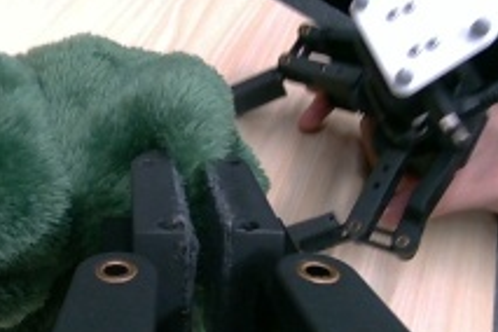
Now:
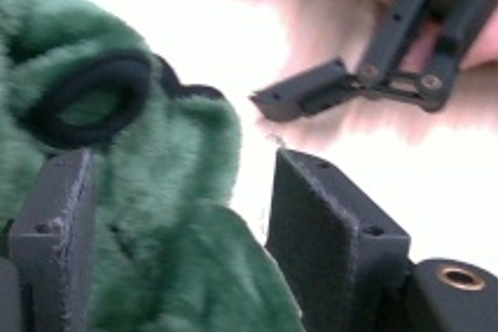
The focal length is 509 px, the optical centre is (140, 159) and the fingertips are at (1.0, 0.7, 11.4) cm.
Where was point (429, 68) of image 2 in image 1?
[401, 229]
